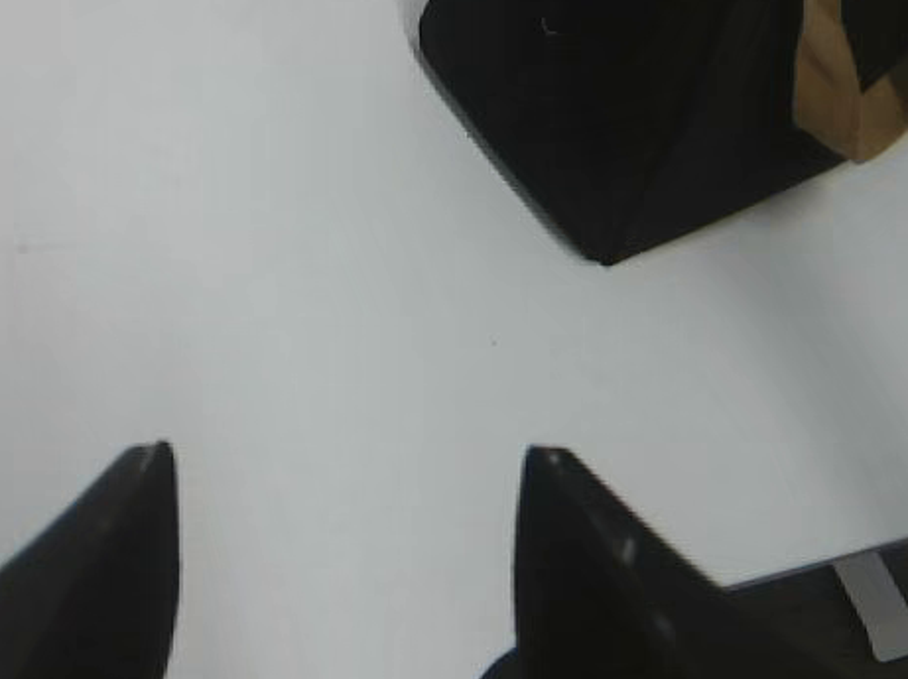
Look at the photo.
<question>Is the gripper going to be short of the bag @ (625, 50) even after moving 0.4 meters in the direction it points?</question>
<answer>No</answer>
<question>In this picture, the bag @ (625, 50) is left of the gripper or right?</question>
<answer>right</answer>
